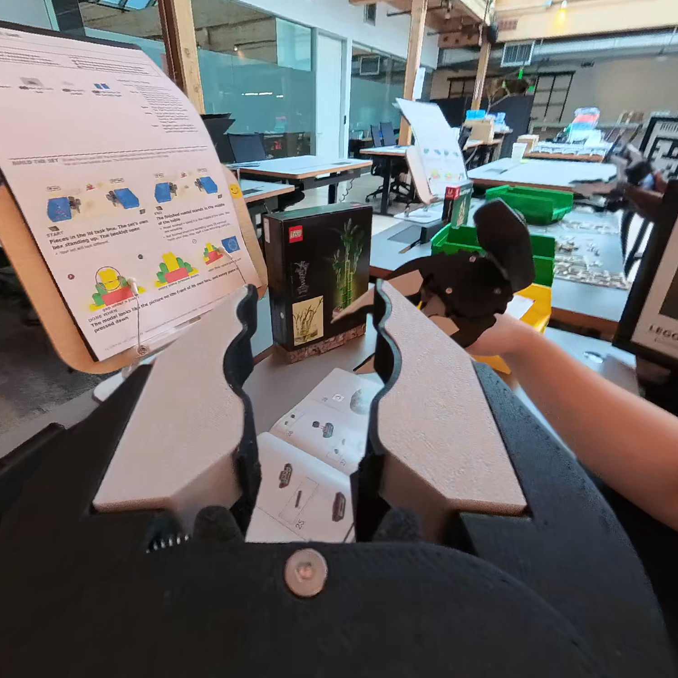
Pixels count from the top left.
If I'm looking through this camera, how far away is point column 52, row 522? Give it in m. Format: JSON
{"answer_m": 0.059}
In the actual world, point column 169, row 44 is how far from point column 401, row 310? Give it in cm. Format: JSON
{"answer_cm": 356.5}
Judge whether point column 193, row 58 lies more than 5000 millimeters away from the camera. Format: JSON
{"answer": false}
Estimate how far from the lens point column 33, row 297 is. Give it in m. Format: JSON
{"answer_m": 0.372}
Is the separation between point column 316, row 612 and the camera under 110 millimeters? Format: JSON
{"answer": true}
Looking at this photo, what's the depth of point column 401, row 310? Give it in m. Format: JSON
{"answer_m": 0.116}
